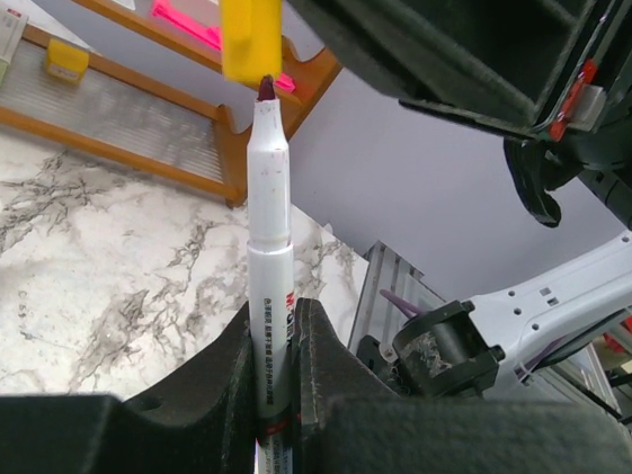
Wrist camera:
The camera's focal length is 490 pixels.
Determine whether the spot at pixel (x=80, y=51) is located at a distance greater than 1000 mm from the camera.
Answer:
No
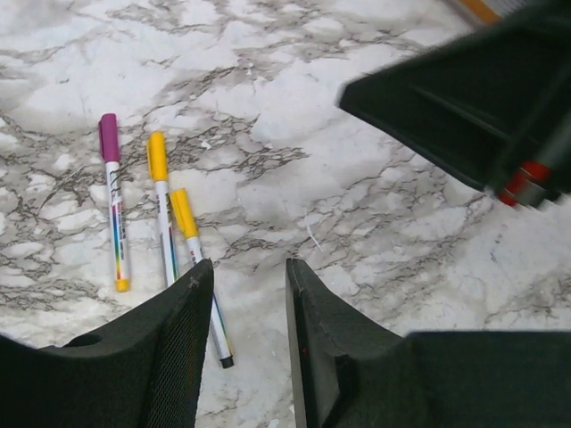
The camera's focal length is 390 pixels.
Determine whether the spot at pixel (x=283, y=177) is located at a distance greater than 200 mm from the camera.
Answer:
Yes
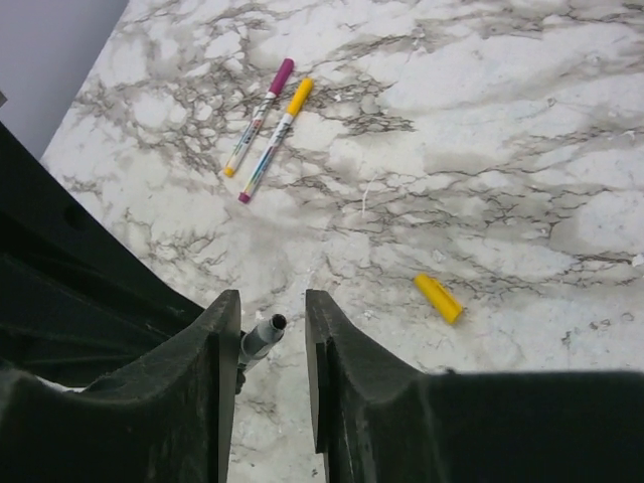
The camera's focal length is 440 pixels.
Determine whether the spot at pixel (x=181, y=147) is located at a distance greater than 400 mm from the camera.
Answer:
Yes
